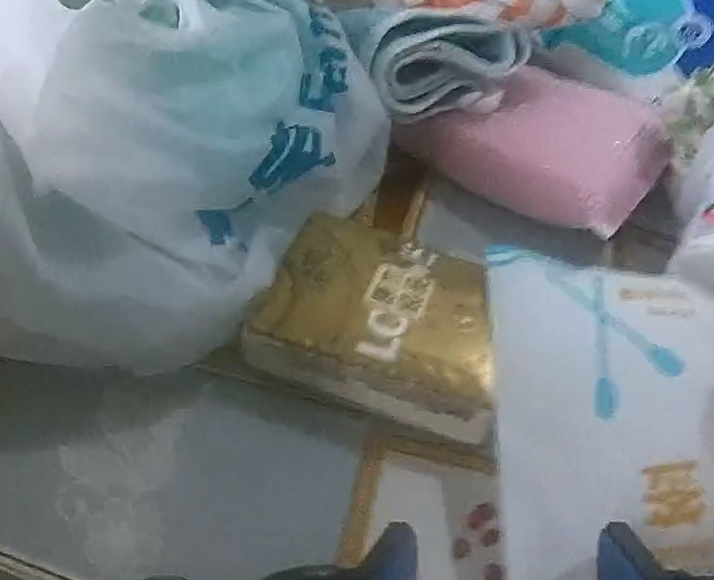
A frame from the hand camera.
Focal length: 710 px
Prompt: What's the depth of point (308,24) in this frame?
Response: 21.7 centimeters

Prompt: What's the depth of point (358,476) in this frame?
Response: 19.5 centimeters

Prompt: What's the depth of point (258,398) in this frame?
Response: 20.9 centimeters

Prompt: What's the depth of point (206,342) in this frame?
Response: 19.8 centimeters

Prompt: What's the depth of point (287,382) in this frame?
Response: 21.4 centimeters

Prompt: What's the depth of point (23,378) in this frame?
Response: 20.5 centimeters

